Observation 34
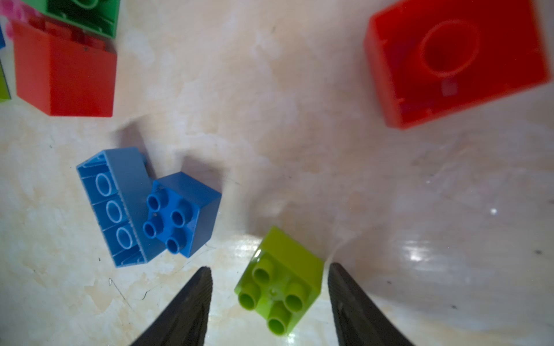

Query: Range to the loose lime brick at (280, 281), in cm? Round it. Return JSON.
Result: {"answer_cm": 9}
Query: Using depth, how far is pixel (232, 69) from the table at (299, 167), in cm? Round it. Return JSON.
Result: {"answer_cm": 6}
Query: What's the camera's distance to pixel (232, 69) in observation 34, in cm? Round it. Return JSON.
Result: {"answer_cm": 10}
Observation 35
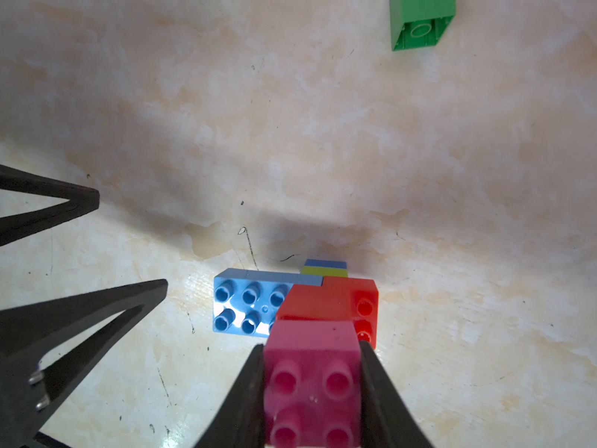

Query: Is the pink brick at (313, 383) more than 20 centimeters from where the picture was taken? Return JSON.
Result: {"answer": false}
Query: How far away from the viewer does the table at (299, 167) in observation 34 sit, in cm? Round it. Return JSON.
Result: {"answer_cm": 9}
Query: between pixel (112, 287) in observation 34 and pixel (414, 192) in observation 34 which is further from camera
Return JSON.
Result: {"answer": "pixel (112, 287) in observation 34"}
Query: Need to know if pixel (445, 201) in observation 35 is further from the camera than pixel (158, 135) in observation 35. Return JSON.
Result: {"answer": false}
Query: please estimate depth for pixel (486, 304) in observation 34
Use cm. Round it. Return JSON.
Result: {"answer_cm": 8}
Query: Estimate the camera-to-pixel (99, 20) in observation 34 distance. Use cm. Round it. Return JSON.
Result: {"answer_cm": 11}
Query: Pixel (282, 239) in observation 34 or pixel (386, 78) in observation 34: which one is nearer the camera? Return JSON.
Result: {"answer": "pixel (386, 78) in observation 34"}
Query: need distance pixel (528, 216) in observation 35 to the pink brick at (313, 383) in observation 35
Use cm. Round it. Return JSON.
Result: {"answer_cm": 20}
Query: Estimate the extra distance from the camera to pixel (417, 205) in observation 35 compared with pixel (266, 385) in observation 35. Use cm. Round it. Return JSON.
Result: {"answer_cm": 10}
